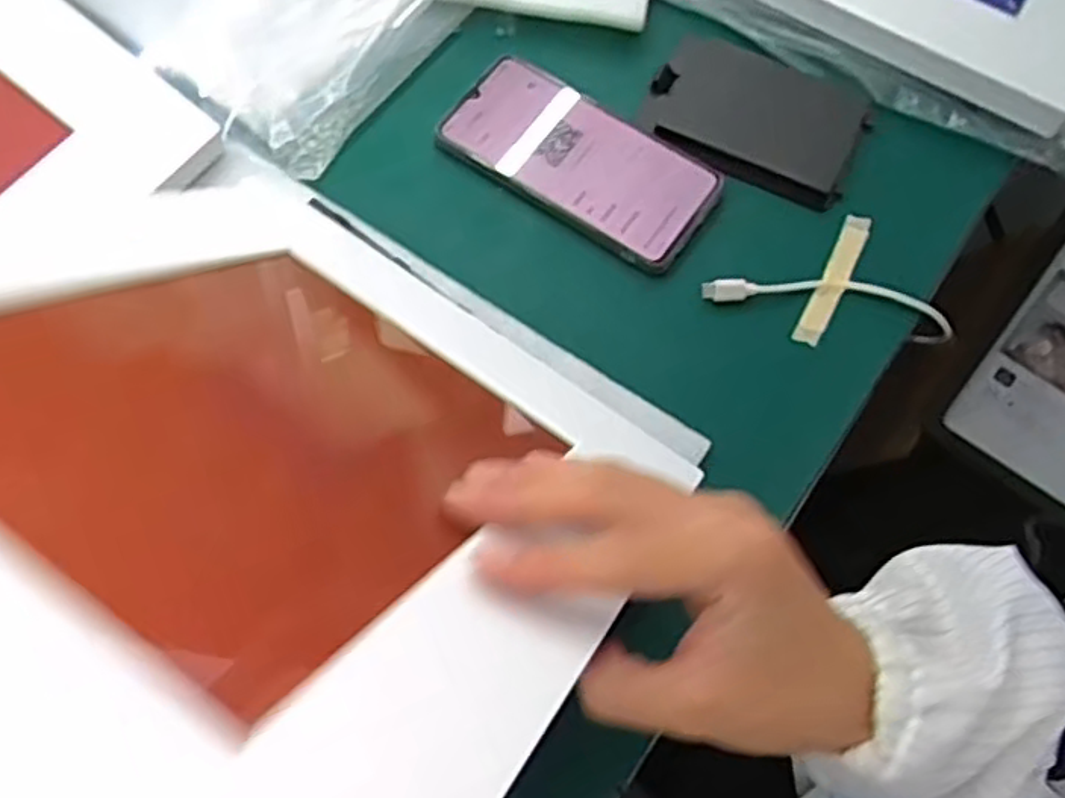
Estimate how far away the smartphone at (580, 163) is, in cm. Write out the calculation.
Edge pixels: (469, 91), (698, 230)
True size parallel to the image plane ≈ 14.5 cm
Size in the image = sqrt((698 - 469)^2 + (230 - 91)^2) = 268 px
Focal length ≈ 870 px
Depth = focal length * true size / size in the image = 870 * 14.5 / 268 = 47.1 cm
